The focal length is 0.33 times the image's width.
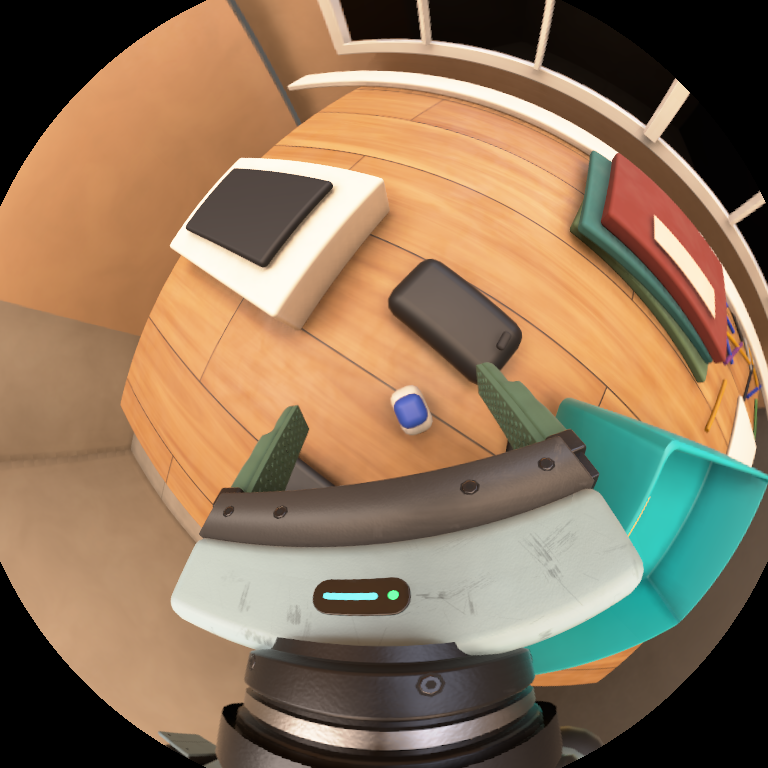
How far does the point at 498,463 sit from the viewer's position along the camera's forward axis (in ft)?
0.19

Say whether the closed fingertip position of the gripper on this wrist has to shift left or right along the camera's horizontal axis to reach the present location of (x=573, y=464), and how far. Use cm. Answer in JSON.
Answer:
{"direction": "right", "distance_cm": 4.5}

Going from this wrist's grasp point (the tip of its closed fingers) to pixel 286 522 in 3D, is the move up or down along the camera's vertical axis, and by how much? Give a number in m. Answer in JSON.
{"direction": "down", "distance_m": 0.027}

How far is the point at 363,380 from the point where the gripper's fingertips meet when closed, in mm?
110

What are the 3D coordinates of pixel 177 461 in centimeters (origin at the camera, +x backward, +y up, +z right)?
(-29.4, -12.1, -32.3)

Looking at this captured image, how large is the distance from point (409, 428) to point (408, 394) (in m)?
0.03

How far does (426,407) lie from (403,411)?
0.098 feet

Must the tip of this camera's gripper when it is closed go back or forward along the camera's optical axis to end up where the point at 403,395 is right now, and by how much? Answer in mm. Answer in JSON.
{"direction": "forward", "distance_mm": 73}

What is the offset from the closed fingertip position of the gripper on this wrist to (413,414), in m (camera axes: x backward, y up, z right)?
(-0.052, -0.015, 0.022)

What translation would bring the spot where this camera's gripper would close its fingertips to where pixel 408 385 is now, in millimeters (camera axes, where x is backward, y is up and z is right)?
(-82, 8, 20)

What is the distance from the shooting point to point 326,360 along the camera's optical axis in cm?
26.6

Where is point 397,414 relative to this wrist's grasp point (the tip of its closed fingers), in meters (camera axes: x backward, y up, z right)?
(-0.057, -0.016, 0.009)

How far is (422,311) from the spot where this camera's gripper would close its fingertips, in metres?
0.11

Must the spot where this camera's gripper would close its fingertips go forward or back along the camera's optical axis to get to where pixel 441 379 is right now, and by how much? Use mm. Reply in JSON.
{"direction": "forward", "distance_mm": 96}

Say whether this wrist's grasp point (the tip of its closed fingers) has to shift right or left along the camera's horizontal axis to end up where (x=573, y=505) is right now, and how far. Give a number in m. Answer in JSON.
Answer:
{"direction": "right", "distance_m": 0.038}

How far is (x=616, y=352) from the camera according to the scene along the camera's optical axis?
0.22m

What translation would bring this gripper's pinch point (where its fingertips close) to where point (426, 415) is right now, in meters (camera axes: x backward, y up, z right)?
(-0.055, -0.017, 0.033)

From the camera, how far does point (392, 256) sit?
26.4 centimetres

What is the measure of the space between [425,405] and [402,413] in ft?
0.10

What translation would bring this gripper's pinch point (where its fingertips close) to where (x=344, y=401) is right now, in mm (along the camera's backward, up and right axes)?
(-108, -9, -43)
